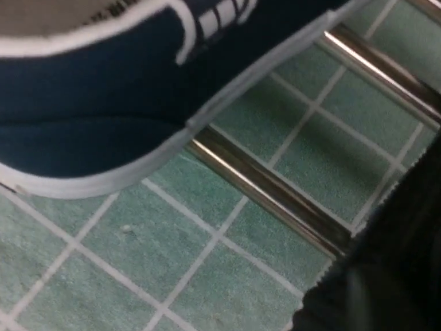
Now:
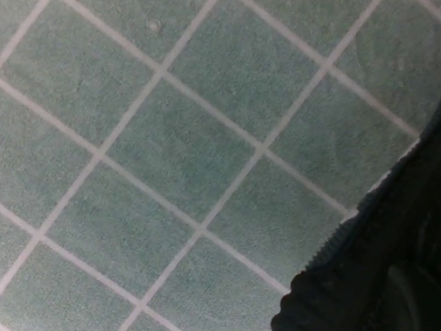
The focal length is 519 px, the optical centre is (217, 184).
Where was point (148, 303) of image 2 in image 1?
out of view
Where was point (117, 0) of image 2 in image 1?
out of view
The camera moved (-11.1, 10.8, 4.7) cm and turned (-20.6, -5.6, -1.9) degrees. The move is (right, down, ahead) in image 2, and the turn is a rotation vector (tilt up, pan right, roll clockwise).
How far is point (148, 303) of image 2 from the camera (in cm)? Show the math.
Same point in image 1: out of view, so can't triangulate
Depth by eye ≈ 20.6 cm
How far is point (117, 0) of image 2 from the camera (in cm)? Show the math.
Same point in image 1: out of view, so can't triangulate
Depth by eye ≈ 19.2 cm
